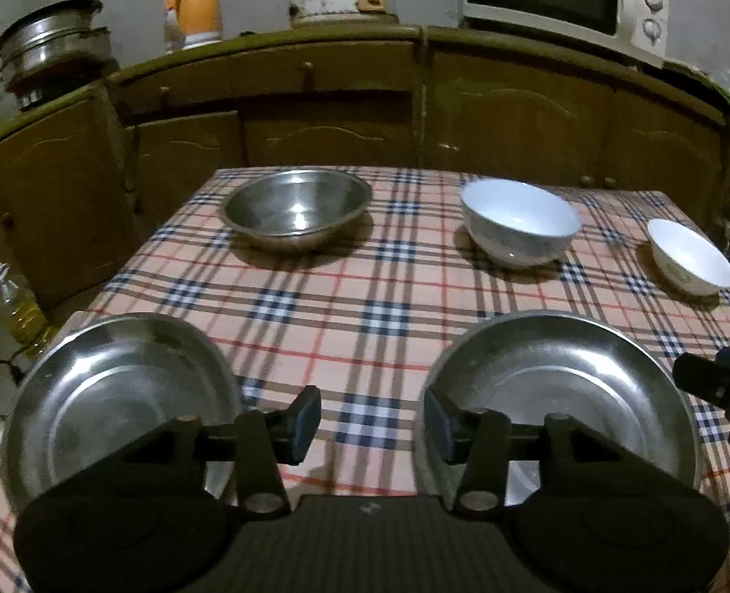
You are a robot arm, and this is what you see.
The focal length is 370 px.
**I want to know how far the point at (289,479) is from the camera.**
About 20.3 centimetres

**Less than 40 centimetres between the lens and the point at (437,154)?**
No

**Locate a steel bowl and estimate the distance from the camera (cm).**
(296,212), 42.6 centimetres

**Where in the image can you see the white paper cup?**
Not found

